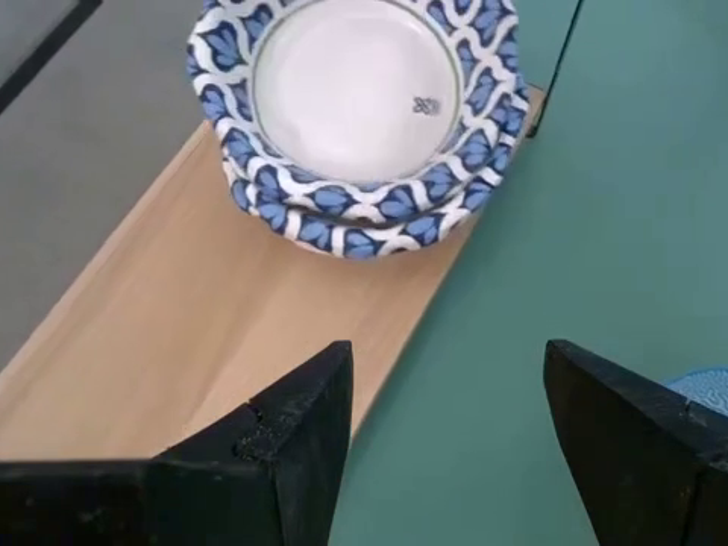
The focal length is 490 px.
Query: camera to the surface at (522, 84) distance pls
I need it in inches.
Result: Around 11.0in.
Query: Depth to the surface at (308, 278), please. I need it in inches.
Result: I'd estimate 12.8in.
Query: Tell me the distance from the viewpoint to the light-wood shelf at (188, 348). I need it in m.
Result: Looks like 0.320m.
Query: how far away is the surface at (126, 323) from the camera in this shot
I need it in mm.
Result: Approximately 331mm.
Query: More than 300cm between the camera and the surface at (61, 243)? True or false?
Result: false
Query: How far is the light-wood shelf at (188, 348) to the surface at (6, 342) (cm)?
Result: My estimate is 121.4cm.
